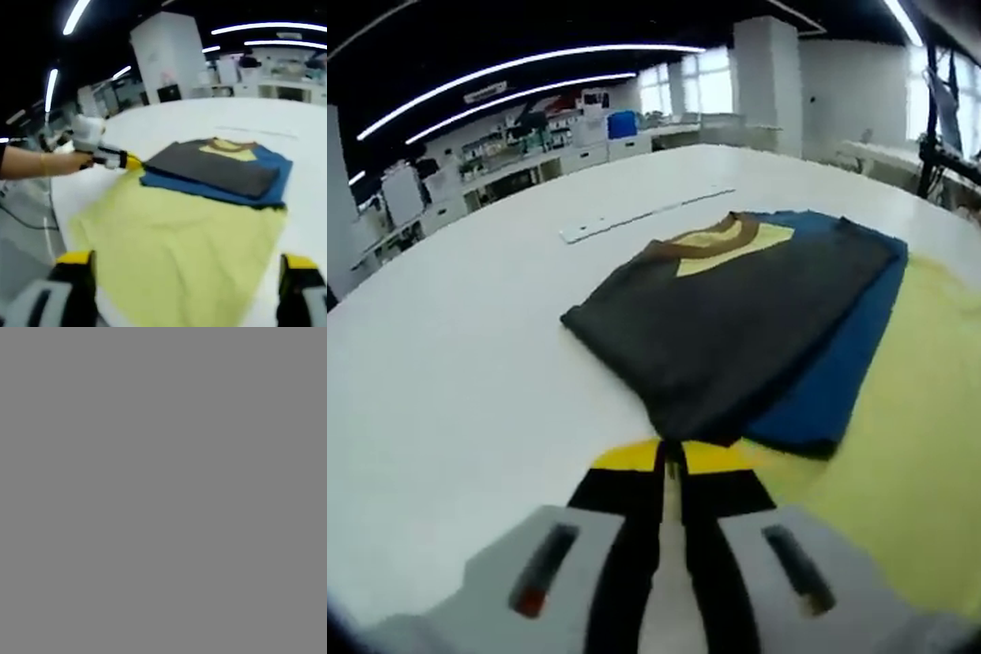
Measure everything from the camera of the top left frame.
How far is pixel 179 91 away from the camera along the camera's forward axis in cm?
274.5

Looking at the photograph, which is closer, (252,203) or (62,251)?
(252,203)

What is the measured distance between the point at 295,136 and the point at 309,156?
0.125 metres

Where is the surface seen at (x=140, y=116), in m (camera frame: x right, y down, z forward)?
(-0.181, -0.356, 1.176)

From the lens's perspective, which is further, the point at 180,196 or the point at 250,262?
the point at 180,196

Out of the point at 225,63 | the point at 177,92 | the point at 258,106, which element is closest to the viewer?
the point at 258,106

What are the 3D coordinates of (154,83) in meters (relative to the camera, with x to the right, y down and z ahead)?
(-0.228, -1.705, 3.132)

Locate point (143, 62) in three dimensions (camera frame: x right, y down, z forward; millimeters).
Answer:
(-508, -2207, 3018)

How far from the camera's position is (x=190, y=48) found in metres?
2.801

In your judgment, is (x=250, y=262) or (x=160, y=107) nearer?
(x=250, y=262)

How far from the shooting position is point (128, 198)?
13.18 inches

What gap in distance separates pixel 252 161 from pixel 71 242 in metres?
0.428

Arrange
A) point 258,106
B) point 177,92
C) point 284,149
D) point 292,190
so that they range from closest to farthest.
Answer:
point 292,190, point 284,149, point 258,106, point 177,92

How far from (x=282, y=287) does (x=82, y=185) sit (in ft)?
1.772

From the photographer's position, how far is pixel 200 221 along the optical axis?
0.740 ft

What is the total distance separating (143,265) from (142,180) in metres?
0.208

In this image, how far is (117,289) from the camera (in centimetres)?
16.6

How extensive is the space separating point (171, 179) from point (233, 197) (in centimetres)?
14.1

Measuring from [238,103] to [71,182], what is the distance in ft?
2.945

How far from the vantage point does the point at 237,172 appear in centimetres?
28.6

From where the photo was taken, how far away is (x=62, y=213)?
38.1cm

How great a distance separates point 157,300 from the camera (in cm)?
14.0

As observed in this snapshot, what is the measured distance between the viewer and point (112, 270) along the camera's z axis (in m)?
0.194
